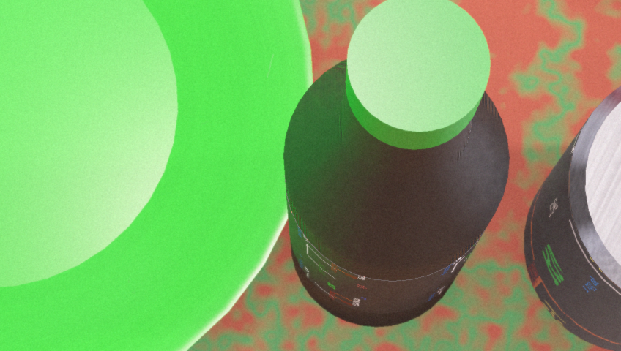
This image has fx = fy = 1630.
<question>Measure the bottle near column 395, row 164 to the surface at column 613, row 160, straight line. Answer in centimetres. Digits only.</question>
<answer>11.1</answer>
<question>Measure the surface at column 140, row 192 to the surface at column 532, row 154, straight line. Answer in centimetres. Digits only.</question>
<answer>13.8</answer>
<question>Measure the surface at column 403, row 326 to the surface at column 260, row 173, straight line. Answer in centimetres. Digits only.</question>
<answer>7.2</answer>
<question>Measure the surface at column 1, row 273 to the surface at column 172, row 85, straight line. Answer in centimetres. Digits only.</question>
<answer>8.8</answer>
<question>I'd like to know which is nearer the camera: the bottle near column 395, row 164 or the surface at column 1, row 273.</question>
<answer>bottle near column 395, row 164</answer>
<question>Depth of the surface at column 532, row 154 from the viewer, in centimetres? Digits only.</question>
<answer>57.4</answer>
